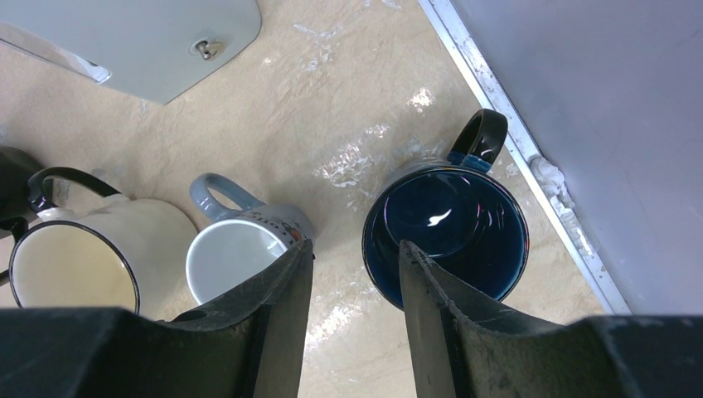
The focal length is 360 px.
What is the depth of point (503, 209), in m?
0.205
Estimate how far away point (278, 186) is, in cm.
28.6
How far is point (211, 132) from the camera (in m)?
0.282
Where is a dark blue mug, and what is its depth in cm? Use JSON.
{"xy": [443, 207], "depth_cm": 27.3}
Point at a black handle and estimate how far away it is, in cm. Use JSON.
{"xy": [40, 198], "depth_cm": 22.4}
